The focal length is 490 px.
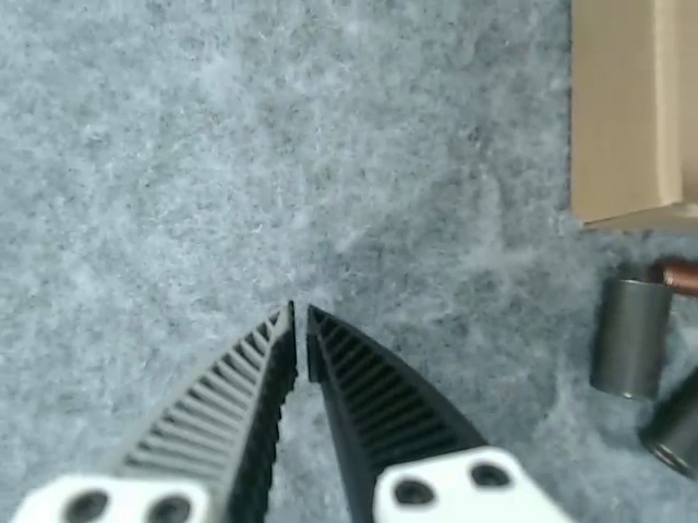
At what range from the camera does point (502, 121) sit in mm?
149

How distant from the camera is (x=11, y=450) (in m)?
0.139

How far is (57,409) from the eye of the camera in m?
0.140

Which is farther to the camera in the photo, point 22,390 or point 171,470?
point 22,390

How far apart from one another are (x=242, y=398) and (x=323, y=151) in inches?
3.15

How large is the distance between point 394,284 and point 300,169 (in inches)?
1.73

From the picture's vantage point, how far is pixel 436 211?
14.6 centimetres

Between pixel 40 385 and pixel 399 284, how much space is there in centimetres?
10.6

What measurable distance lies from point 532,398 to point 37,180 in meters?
0.157

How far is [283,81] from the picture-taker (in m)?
0.147

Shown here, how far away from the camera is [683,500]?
0.145 metres

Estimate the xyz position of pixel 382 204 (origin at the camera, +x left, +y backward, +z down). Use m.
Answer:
(-0.010, -0.146, -0.018)

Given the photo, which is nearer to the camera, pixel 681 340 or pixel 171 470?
pixel 171 470

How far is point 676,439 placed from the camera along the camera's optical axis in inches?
5.48

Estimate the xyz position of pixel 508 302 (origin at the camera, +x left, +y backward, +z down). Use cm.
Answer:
(-4.8, -14.6, 1.1)

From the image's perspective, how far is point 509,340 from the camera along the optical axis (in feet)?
0.476

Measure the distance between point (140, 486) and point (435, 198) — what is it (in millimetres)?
107

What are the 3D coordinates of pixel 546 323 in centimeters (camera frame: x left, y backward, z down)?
(-5.9, -14.6, 1.7)

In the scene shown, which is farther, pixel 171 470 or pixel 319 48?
pixel 319 48

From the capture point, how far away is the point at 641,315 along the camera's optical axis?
0.452 feet

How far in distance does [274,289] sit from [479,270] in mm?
61
